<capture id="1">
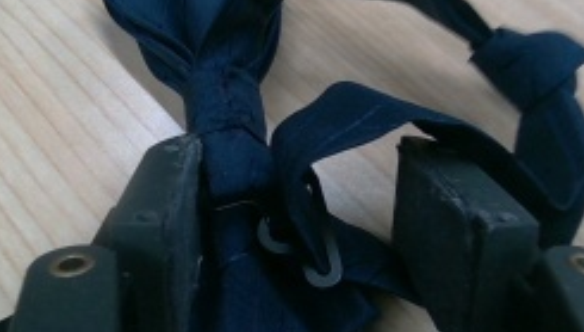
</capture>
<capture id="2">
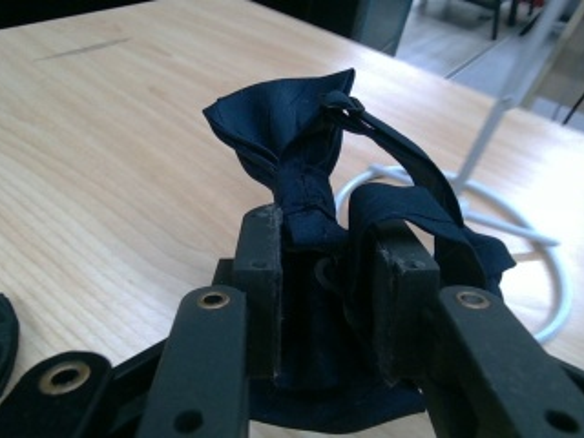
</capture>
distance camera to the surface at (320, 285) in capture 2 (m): 0.09
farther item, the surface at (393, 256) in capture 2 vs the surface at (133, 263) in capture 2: surface at (133, 263) in capture 2
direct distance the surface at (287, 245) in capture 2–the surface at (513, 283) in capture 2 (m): 0.17
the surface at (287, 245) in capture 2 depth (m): 0.10
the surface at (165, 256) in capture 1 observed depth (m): 0.07
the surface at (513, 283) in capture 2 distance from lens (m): 0.22
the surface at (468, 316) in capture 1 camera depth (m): 0.07
